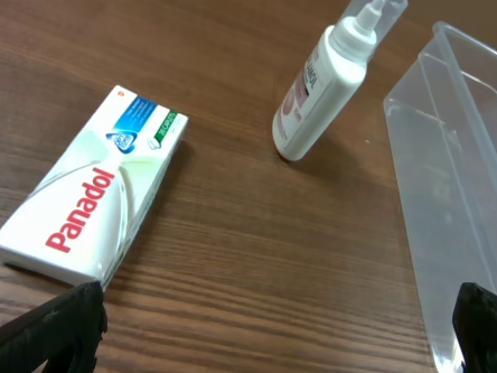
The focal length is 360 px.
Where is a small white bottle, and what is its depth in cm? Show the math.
Location: (331, 75)
Edges: (311, 54), (359, 83)
Apparent size = √((359 − 311)² + (83 − 54)²) = 56 px
Physical size ≈ 3.9 cm
Distance = focal length × physical size ÷ apparent size = 360 × 3.9 ÷ 56 = 25.1 cm
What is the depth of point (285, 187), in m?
0.285
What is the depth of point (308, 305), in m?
0.237
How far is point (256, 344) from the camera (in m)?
0.209
